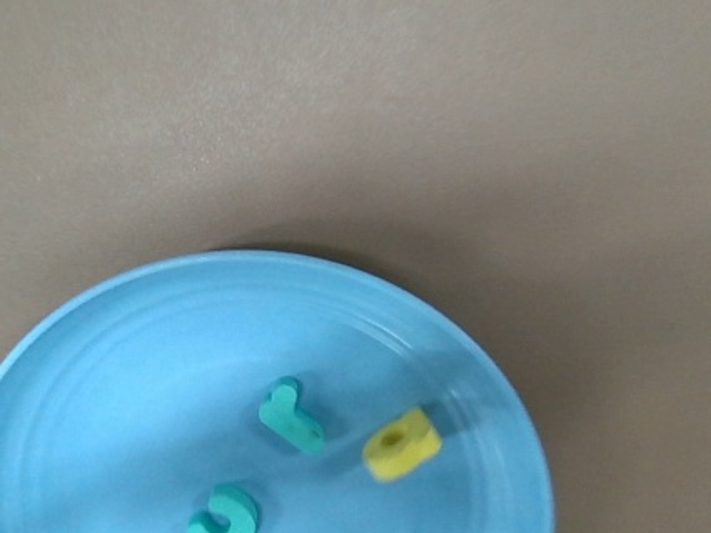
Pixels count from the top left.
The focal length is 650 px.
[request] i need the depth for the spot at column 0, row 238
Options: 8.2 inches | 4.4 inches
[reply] 8.2 inches
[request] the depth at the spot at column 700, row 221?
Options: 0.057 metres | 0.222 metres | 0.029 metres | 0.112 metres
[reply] 0.222 metres
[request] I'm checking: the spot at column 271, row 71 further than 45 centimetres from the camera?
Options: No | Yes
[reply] No
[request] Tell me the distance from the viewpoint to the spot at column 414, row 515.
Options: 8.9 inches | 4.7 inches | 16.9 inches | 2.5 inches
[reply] 8.9 inches
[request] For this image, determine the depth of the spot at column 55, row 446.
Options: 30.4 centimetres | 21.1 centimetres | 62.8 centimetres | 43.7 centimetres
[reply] 21.1 centimetres
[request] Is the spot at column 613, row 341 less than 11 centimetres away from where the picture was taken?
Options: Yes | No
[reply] No
